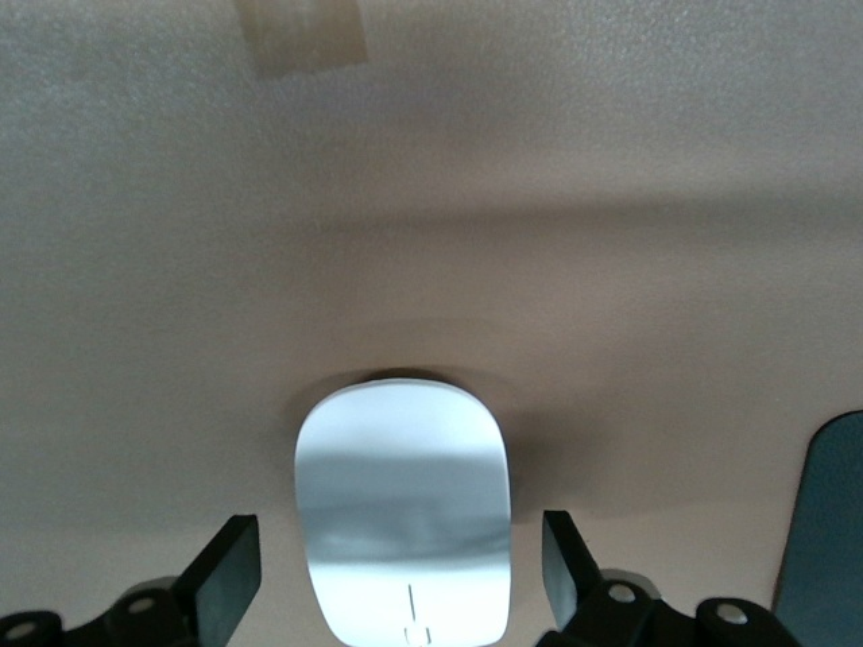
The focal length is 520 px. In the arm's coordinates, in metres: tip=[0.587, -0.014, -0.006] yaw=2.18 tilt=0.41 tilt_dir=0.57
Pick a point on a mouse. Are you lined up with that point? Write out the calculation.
Mouse: pixel (403, 498)
Spot straight below the gripper: (402, 526)
Gap right in the image ≈ 0.001 m
Gap up in the image ≈ 0.021 m
Image right, in the arm's axes = (cos(yaw), sin(yaw)) = (cos(2.18), sin(2.18)) = (-0.572, 0.820)
Image up, in the arm's axes = (-sin(yaw), cos(yaw)) = (-0.820, -0.572)
Move = gap right × image right + gap up × image up = 0.001 × (-0.572, 0.820) + 0.021 × (-0.820, -0.572) = (-0.018, -0.011) m
Goal = tip + move = (0.587, -0.014) + (-0.018, -0.011) = (0.569, -0.025) m
Length of the move = √((-0.018)² + (-0.011)²) = 0.021 m
Lined up (within 0.02 m)? 0.021 ≥ 0.02, so no
